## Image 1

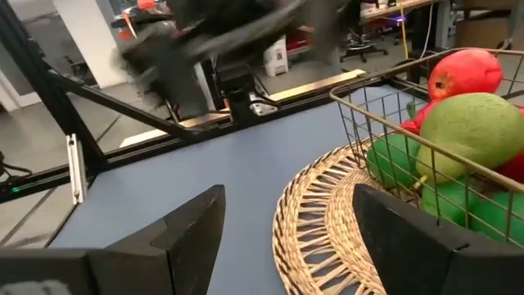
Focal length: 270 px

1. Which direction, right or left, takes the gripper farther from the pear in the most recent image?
left
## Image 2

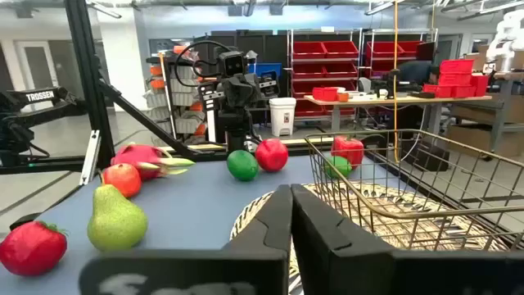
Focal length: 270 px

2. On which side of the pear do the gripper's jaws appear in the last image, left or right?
right
